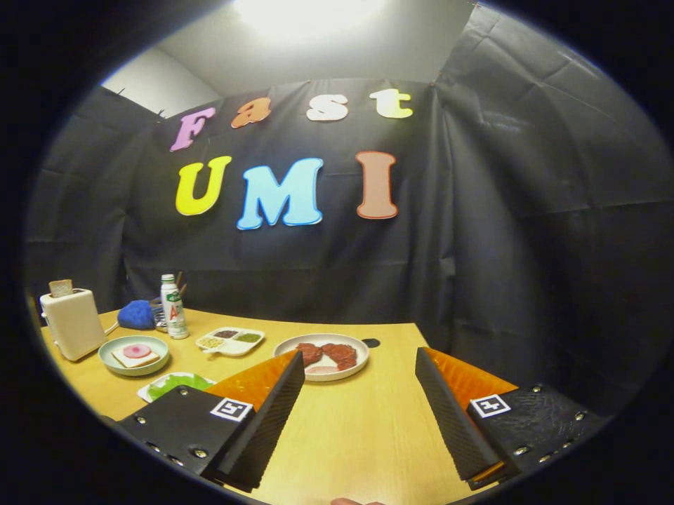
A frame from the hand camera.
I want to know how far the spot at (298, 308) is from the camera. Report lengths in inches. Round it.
25 in
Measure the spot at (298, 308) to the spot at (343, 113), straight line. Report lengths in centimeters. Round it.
74 cm
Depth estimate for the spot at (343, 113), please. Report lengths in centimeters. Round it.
65 cm
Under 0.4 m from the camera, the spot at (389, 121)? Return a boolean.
false
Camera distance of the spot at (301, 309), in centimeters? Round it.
64 cm
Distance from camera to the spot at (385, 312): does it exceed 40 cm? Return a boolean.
true
